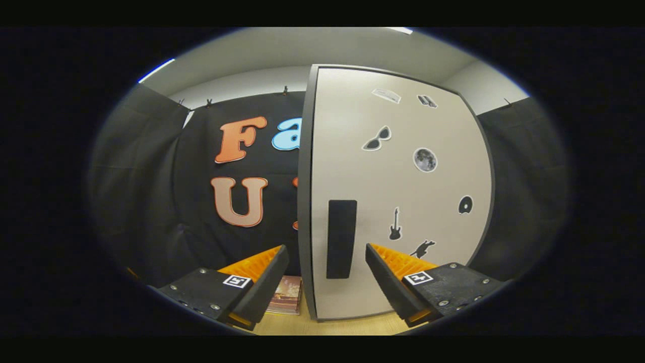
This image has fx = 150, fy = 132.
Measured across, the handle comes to 1.4 inches.
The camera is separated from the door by 8.2 inches.
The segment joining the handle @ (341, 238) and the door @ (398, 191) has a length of 4.5 inches.
